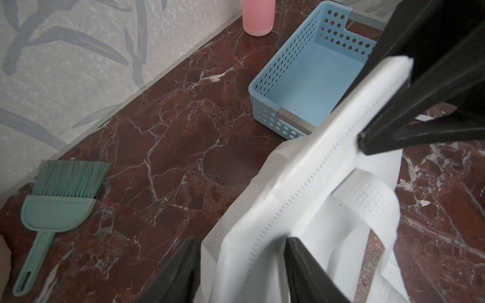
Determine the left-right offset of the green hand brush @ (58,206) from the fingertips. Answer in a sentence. Laterally, the green hand brush @ (58,206) lies away from the gripper tips by 12.3 in to the left.
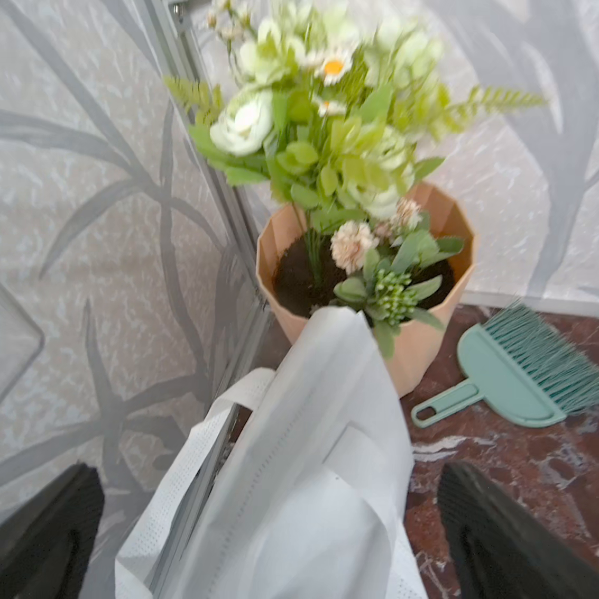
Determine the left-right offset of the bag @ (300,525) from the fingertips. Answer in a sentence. Laterally, the bag @ (300,525) lies away from the gripper tips by 0.6 in to the right.
